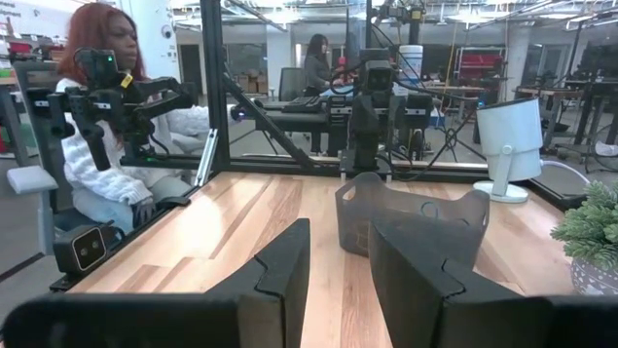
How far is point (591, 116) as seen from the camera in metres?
3.510

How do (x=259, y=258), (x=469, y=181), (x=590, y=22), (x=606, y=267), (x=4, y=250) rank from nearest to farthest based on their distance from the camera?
1. (x=259, y=258)
2. (x=606, y=267)
3. (x=469, y=181)
4. (x=4, y=250)
5. (x=590, y=22)

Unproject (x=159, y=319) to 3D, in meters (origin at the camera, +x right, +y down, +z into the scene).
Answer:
(-0.017, 0.017, 0.036)

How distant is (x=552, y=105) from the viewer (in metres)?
3.668

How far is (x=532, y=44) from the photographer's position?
3603 millimetres

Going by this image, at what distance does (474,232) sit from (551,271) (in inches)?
6.15

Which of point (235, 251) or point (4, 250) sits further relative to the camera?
point (4, 250)

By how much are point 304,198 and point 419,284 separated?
57.7 centimetres

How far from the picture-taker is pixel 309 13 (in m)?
3.675

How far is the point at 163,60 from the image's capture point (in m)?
3.556

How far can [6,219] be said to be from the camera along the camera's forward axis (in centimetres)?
219.1

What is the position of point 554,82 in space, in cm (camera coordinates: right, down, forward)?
(283.9, -105.9, 362.3)

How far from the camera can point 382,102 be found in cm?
57.9

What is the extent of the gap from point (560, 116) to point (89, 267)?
4.663 meters

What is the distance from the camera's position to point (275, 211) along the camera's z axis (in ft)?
1.903

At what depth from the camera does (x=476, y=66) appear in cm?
367.1

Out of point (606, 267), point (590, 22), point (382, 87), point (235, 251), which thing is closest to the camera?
point (606, 267)

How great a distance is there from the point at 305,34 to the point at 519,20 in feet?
8.048

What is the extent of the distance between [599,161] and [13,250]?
520.2cm

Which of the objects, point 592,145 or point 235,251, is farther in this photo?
point 592,145

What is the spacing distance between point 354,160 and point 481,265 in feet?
1.244

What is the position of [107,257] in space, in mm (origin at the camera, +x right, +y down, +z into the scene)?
(-274, 114, 428)
